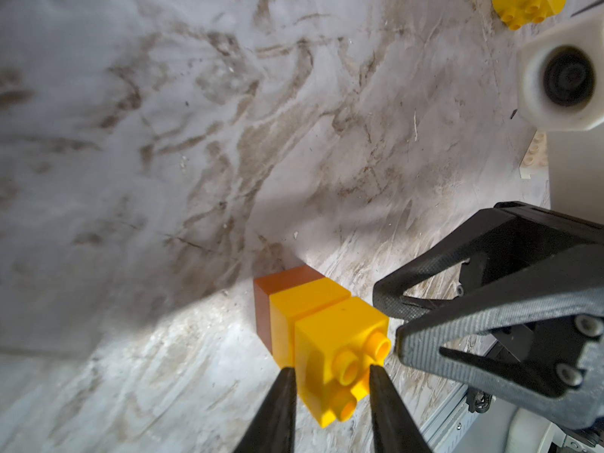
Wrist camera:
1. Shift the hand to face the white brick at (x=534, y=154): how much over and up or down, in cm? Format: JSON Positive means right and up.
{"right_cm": 23.6, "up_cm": 3.2}
